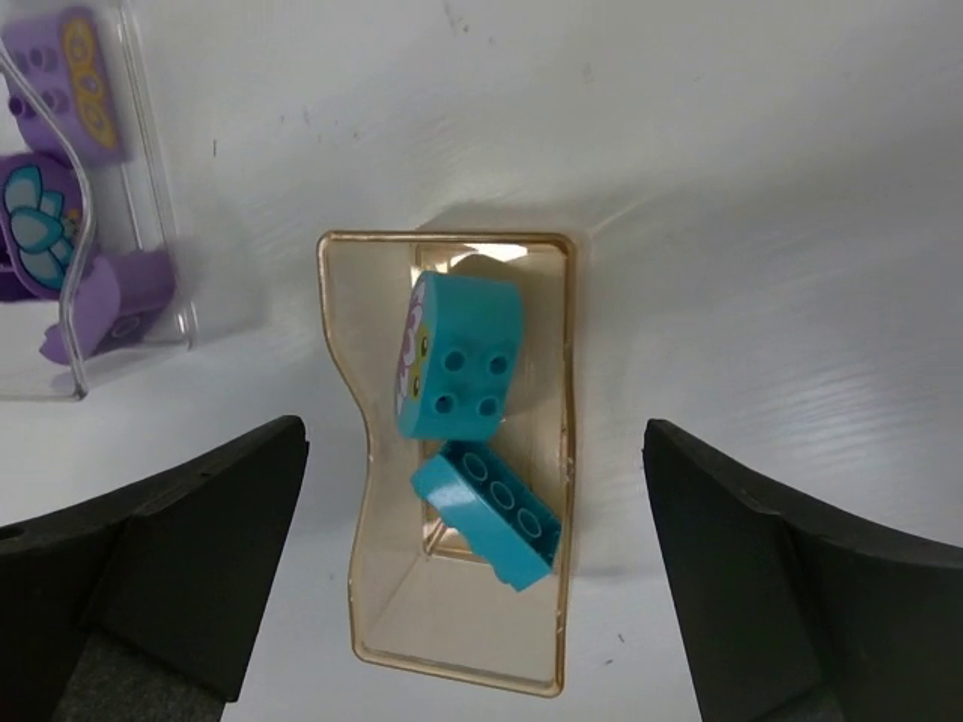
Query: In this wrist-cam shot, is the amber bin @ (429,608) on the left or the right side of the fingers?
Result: Left.
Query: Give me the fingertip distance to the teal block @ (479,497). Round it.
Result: 3 inches.
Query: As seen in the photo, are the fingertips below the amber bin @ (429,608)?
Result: No.
